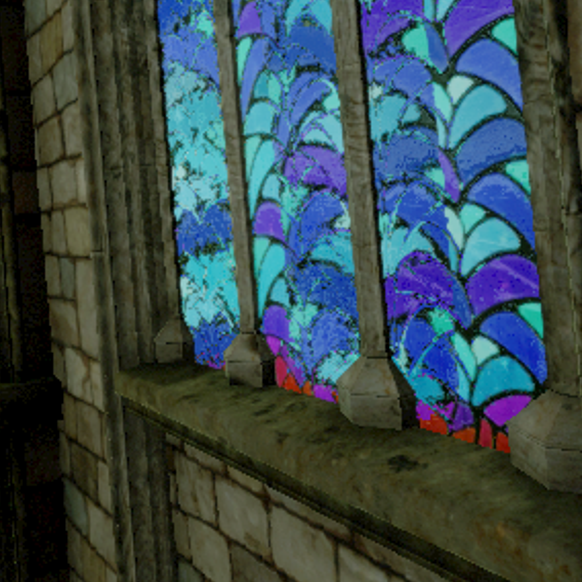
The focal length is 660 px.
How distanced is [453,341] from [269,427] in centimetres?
2046

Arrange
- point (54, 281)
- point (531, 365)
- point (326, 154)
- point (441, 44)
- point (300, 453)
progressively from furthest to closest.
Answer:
point (326, 154) → point (531, 365) → point (441, 44) → point (54, 281) → point (300, 453)

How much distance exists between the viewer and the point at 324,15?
20.7m

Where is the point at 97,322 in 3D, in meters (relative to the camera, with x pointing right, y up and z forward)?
(-1.31, -0.21, 4.28)

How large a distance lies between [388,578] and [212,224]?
8.68 feet

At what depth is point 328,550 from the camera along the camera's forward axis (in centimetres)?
321

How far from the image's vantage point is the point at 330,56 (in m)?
21.9

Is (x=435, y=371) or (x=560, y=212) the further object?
(x=435, y=371)

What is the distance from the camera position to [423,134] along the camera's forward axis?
2268cm

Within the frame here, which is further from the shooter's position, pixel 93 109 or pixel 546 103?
pixel 93 109

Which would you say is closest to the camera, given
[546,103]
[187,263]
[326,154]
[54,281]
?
[546,103]

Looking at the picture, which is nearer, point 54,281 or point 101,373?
point 101,373

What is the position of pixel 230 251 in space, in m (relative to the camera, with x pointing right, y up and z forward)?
(-0.48, 0.32, 5.02)

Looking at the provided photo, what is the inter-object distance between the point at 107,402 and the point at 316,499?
2.00 m

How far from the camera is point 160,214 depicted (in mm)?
4214

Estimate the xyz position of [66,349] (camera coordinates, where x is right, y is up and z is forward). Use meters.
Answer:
(-1.74, -0.45, 4.91)

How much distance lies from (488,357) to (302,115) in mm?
11510

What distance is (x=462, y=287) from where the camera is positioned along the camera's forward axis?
72.9 ft

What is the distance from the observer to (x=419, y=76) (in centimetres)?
2211

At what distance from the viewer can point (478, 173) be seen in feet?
75.8

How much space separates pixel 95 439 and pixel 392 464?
107 inches

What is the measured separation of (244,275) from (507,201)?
823 inches

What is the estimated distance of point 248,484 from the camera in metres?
3.69
